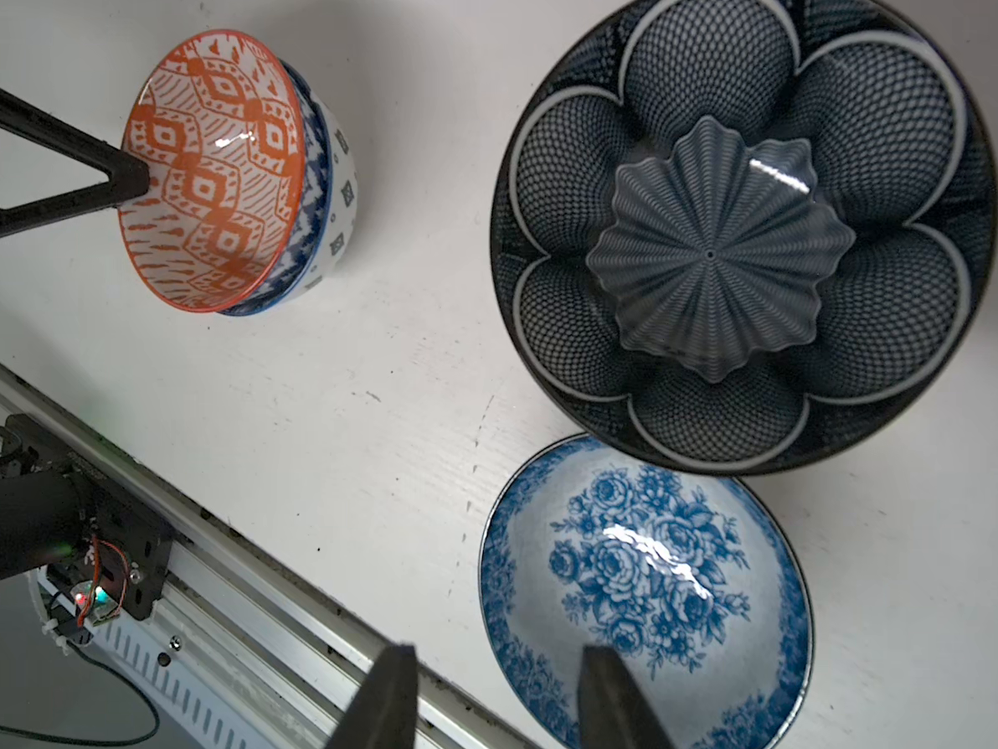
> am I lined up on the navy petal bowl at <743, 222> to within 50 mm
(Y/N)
N.
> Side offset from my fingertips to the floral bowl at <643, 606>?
Right: 67 mm.
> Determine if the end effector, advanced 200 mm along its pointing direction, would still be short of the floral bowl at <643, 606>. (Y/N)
N.
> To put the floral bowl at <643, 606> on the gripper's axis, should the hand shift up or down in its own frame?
Down.
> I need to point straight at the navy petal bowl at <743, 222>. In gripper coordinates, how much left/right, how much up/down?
Right: 79 mm and up: 44 mm.
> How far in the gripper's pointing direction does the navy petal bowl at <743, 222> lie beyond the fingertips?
Approximately 111 mm.
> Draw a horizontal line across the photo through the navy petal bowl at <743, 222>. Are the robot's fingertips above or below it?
Below.
